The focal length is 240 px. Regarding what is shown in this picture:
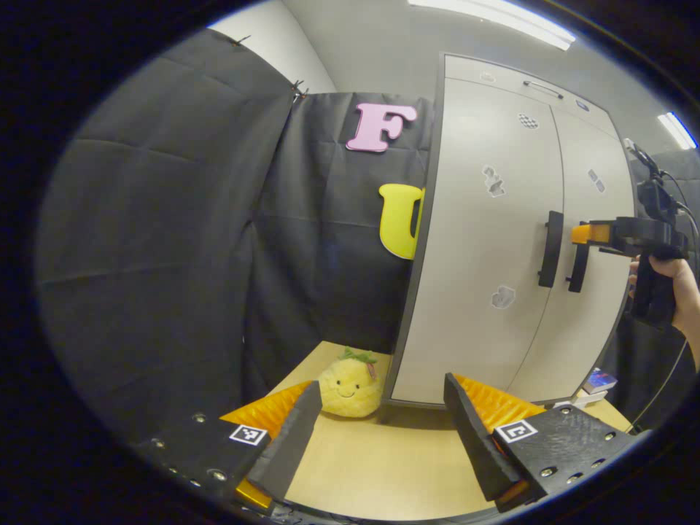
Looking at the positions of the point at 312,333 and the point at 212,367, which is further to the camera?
the point at 312,333

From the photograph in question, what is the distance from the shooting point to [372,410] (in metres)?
0.495

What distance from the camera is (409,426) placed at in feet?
1.505

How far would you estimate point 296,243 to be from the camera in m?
0.961

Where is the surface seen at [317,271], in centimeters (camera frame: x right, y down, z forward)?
(-13.7, 4.3, 97.0)

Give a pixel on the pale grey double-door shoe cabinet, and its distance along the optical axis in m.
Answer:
(491, 240), 0.355 m

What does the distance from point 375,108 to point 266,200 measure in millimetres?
731

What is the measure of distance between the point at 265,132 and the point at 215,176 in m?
0.364

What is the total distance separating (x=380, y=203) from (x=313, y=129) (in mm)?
540

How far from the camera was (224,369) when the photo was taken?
0.769 metres

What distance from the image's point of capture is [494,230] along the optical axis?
1.152 feet

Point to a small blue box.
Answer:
(599, 379)

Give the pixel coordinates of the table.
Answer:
[380, 474]

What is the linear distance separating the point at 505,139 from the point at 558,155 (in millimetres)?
133

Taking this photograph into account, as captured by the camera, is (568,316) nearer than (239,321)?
Yes

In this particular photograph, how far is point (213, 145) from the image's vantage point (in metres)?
0.619

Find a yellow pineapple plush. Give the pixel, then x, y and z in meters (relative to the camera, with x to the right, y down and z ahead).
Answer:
(350,386), at (-0.008, 0.343, 0.496)

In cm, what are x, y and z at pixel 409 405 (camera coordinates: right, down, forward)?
(12.5, 37.7, 43.1)

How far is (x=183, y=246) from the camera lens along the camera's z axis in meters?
0.607

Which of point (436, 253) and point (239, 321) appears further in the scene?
point (239, 321)

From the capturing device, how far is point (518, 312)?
1.151ft
